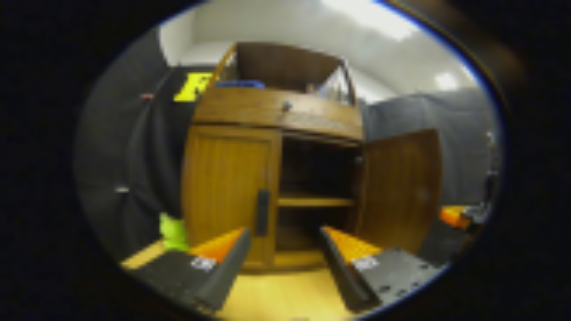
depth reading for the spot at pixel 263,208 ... 14 inches.
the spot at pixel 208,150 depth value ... 14 inches.
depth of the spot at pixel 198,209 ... 13 inches.
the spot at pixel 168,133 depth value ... 26 inches.
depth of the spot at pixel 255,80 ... 32 inches.
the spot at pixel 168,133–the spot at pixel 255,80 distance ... 28 inches.
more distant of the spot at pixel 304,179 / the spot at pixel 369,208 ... The spot at pixel 304,179.
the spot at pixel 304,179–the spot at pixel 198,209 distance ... 21 inches.
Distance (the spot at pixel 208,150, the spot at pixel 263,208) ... 9 inches.
